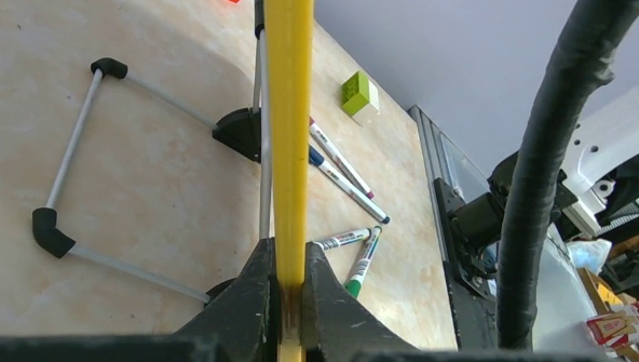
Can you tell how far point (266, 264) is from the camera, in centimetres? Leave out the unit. 12.1
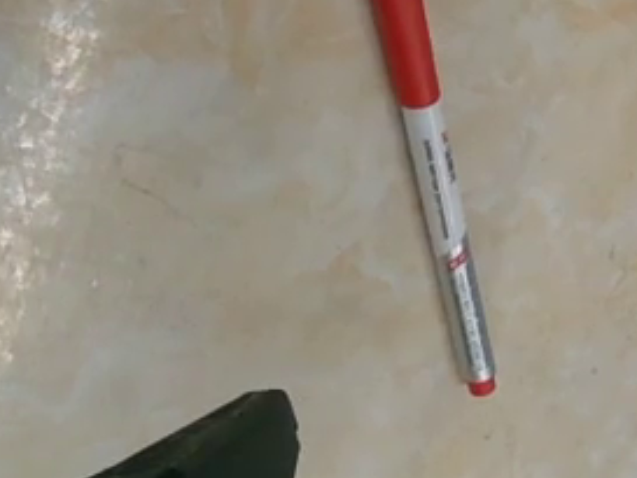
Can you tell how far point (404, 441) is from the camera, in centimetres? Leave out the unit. 30.6
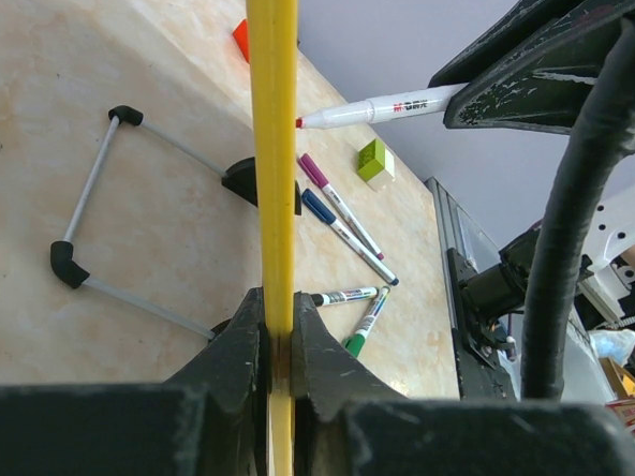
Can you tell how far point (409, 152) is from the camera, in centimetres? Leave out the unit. 87.1
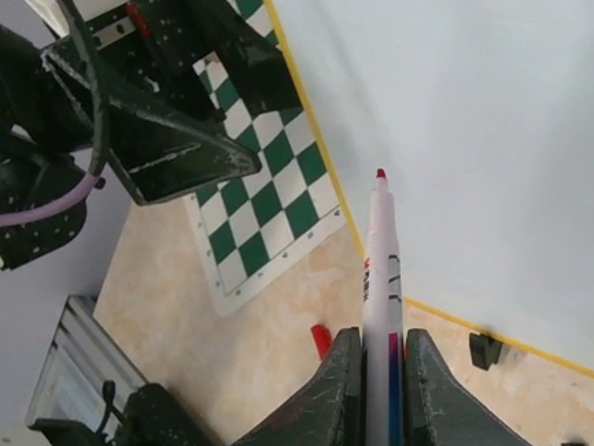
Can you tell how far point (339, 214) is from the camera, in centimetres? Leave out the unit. 54.2
